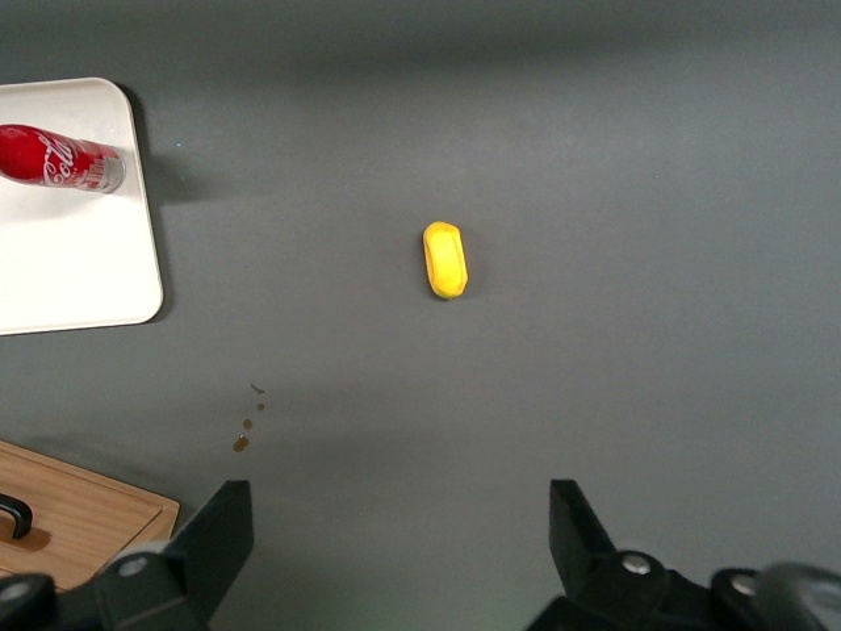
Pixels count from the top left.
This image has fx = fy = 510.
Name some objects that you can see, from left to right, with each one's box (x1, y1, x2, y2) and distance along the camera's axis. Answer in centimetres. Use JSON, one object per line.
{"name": "red Coca-Cola bottle", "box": [0, 125, 125, 193], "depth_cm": 43.6}
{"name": "white tray", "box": [0, 78, 163, 335], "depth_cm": 57.4}
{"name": "wooden box", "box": [0, 442, 179, 590], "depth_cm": 54.0}
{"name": "yellow object", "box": [423, 221, 468, 300], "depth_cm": 53.3}

